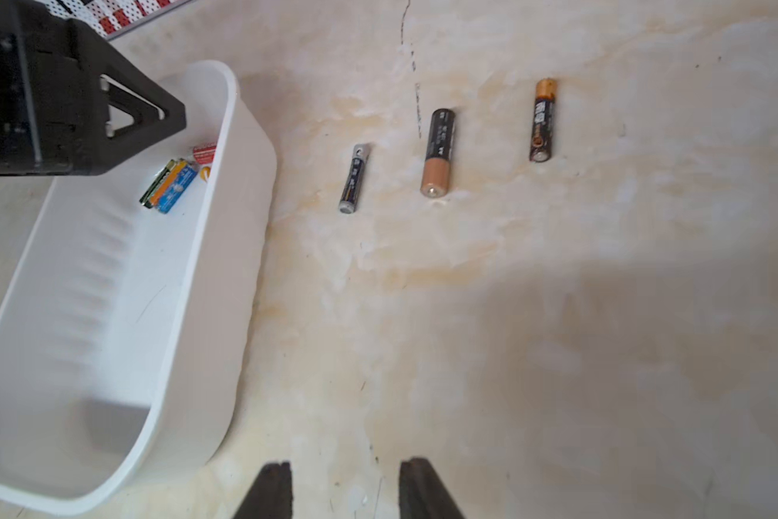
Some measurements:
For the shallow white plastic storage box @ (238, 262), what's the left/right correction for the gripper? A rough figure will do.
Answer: left: 6 cm
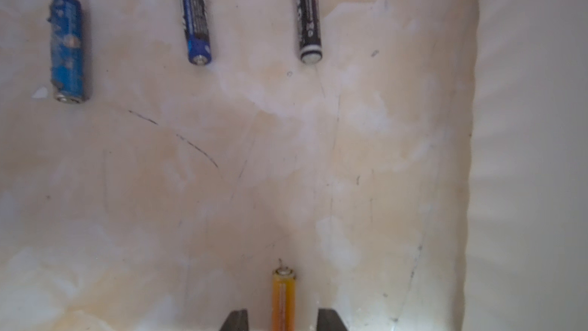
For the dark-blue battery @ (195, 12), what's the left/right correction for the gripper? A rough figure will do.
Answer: left: 4 cm
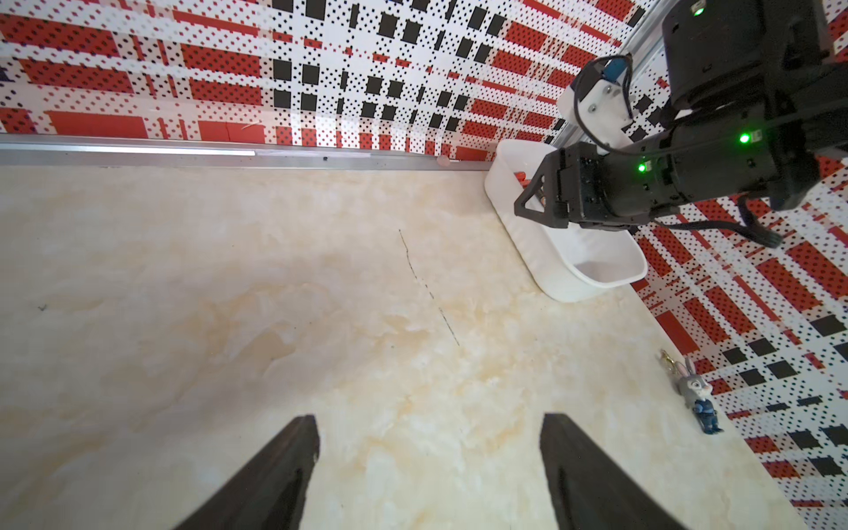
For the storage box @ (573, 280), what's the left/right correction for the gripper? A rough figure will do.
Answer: right: 18 cm
